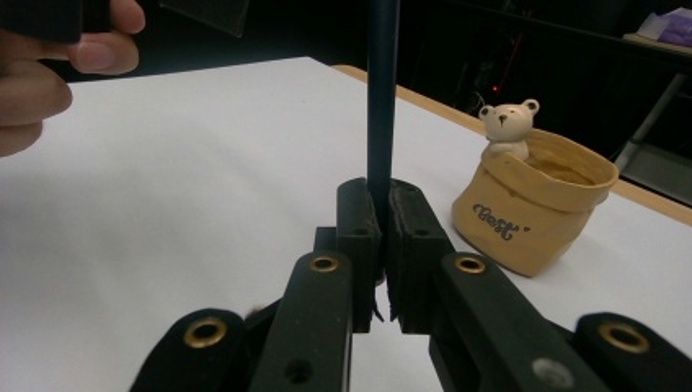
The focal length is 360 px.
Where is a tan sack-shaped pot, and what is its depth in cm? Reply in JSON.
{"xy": [527, 201], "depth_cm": 21.3}
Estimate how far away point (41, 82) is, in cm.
14.7
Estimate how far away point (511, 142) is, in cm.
21.8
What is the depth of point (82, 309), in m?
0.186
